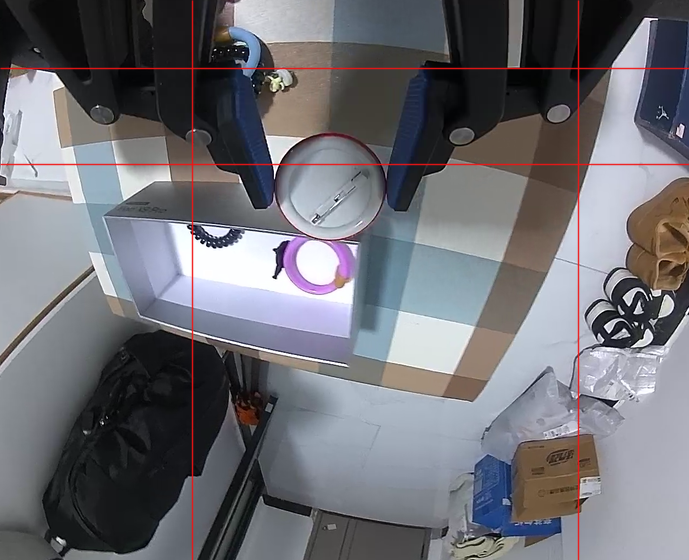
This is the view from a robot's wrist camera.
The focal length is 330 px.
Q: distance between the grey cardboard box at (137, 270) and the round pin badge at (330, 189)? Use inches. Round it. around 8 inches
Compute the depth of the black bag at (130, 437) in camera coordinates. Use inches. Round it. around 14 inches
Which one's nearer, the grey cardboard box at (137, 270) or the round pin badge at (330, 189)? the round pin badge
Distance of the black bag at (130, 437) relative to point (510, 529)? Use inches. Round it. around 44 inches
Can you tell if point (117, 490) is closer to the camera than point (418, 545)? yep
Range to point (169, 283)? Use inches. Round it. around 11 inches
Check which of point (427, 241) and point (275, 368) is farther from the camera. point (275, 368)
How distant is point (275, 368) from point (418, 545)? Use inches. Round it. around 75 inches
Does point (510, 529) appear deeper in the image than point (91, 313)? yep
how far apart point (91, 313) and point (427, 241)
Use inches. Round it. around 20 inches
